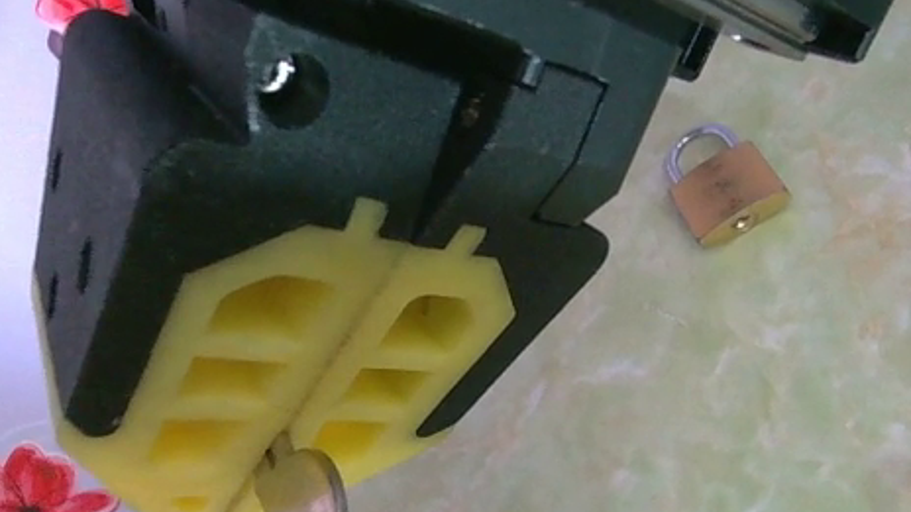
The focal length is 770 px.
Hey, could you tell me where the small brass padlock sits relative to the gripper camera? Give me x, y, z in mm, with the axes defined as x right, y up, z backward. [151, 43, -385]
